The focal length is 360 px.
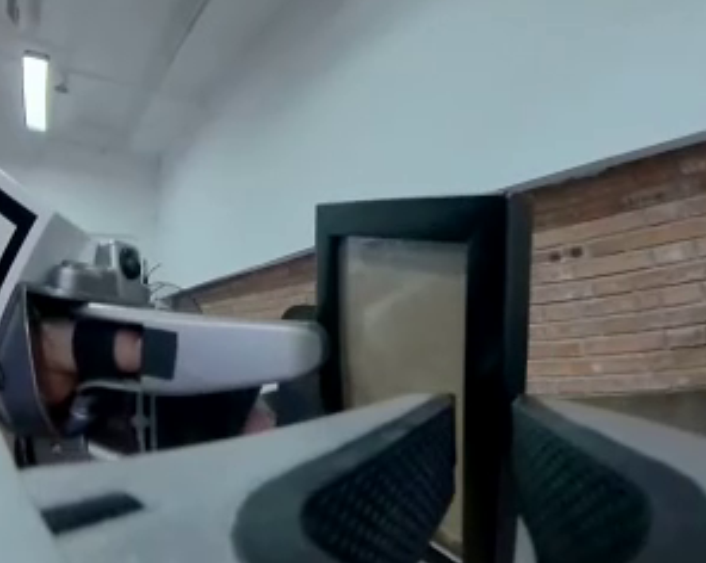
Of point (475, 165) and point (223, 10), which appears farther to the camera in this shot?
point (223, 10)

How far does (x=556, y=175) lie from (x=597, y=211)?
0.18 m

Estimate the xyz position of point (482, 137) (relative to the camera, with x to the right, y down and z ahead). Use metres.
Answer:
(0.393, -0.460, 1.031)

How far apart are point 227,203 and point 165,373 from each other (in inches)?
106.66

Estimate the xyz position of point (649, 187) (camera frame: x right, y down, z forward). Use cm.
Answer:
(80.8, -24.7, 74.1)

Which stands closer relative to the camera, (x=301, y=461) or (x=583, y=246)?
(x=301, y=461)

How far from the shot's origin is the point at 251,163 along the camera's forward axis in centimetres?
235.6

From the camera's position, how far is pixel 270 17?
2.25 metres

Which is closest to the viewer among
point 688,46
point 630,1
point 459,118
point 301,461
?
point 301,461

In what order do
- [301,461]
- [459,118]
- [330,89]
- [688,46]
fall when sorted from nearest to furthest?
[301,461] < [688,46] < [459,118] < [330,89]

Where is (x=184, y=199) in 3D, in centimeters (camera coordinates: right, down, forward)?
(-165.9, -73.9, 355.5)

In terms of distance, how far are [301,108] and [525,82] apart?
132.2cm

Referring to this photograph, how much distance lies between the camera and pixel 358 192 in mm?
1516

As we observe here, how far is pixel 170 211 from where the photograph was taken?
3991 millimetres

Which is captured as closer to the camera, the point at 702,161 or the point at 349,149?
the point at 702,161

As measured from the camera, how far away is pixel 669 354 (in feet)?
2.40

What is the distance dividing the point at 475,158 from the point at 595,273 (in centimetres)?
52.9

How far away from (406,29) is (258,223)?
1.40m

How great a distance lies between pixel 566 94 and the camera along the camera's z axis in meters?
0.80

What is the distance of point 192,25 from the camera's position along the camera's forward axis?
2.30 m

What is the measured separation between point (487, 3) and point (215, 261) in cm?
250.4

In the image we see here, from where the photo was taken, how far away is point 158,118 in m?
3.53

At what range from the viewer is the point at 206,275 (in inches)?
118.93
